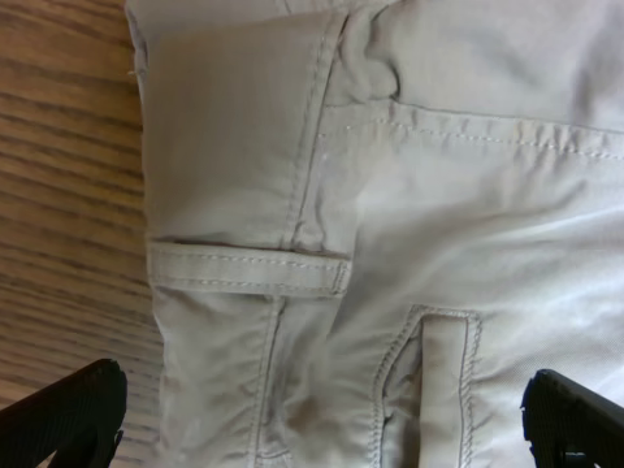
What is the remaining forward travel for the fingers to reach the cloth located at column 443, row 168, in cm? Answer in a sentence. The along-axis distance from the fingertips to the cloth located at column 443, row 168 works out to 6.4 centimeters.
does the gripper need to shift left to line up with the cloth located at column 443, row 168 No.
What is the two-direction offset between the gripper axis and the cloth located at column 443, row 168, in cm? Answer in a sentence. In gripper coordinates, pointing the fingers straight at the cloth located at column 443, row 168 calls for a shift of 3.8 centimeters to the right and 3.1 centimeters up.
